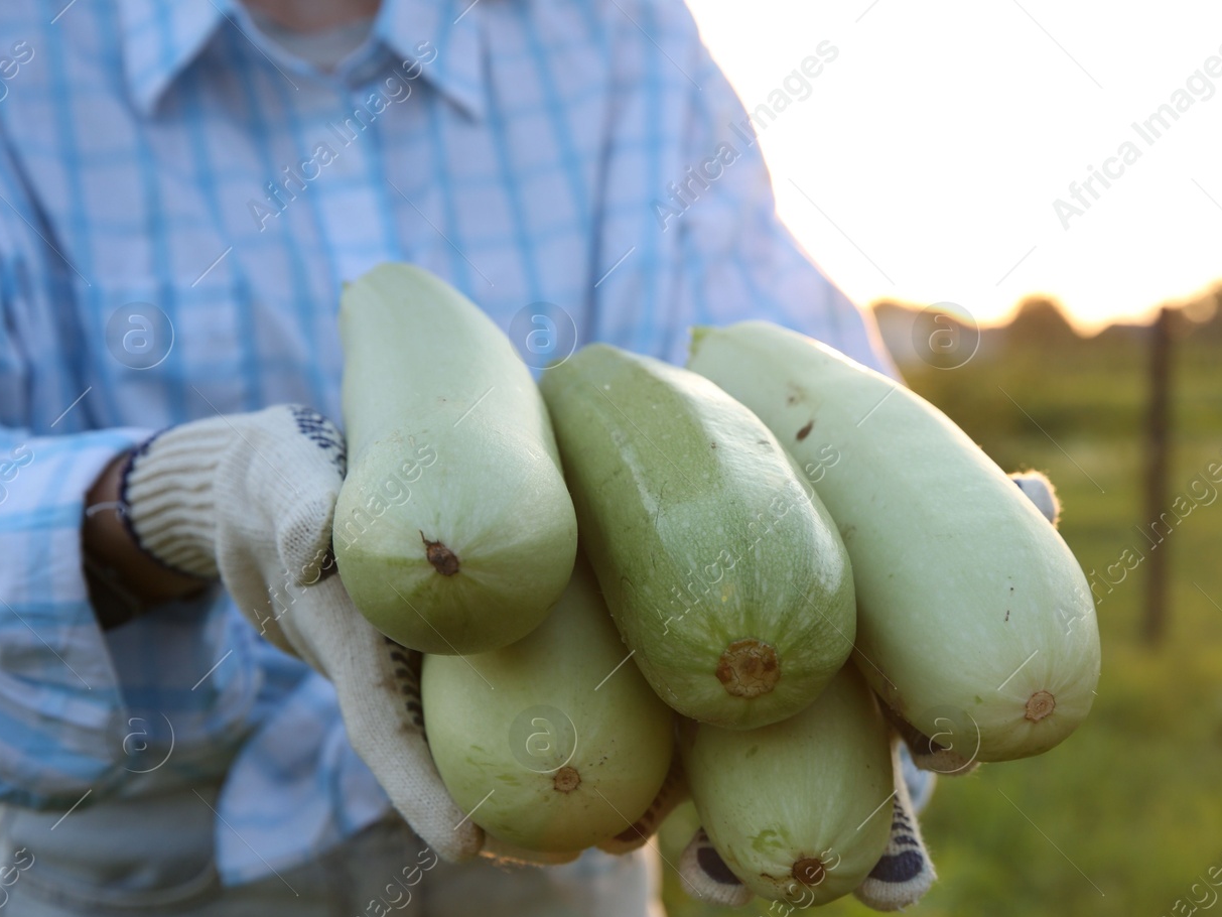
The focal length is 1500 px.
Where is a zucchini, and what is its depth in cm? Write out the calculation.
Pixel: (926, 551)
Edges: (765, 322), (1058, 742)
Apparent size = √((1058 − 765)² + (742 − 322)²) = 512 px
Physical size ≈ 17.7 cm
Depth = focal length × physical size ÷ apparent size = 1500 × 17.7 ÷ 512 = 51.9 cm
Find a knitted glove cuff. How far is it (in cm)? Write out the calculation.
Pixel: (177, 495)
Edges: (169, 567), (184, 424)
Apparent size = √((184 − 169)² + (567 − 424)²) = 144 px
Physical size ≈ 5.7 cm
Depth = focal length × physical size ÷ apparent size = 1500 × 5.7 ÷ 144 = 59.4 cm
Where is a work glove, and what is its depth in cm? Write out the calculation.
Pixel: (292, 582)
Edges: (185, 424), (472, 857)
Apparent size = √((472 − 185)² + (857 − 424)²) = 519 px
Physical size ≈ 19.3 cm
Depth = focal length × physical size ÷ apparent size = 1500 × 19.3 ÷ 519 = 55.8 cm
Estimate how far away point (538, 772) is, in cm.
50.7
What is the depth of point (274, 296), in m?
0.738
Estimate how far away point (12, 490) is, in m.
0.603
